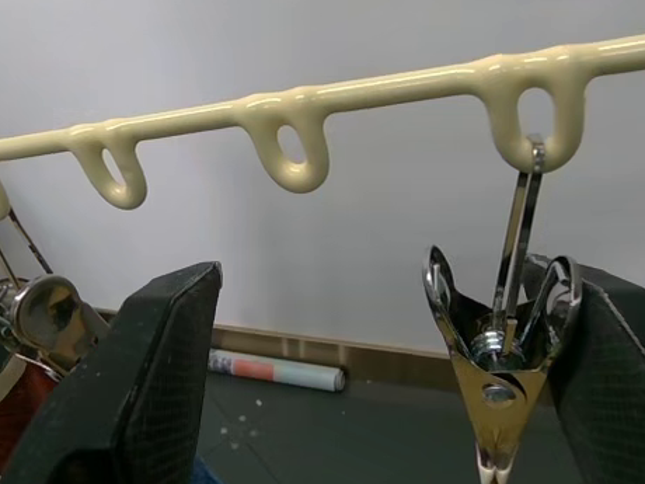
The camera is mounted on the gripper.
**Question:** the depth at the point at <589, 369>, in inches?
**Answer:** It's 3.2 in away.

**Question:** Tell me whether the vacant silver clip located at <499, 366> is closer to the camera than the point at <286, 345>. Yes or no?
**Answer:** yes

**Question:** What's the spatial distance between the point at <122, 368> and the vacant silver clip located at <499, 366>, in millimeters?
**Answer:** Estimated: 60 mm.

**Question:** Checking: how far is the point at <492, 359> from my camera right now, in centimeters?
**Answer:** It's roughly 9.1 cm from the lens.

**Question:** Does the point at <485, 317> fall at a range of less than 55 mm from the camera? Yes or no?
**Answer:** no

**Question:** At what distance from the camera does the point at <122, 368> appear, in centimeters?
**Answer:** The depth is 6.9 cm.

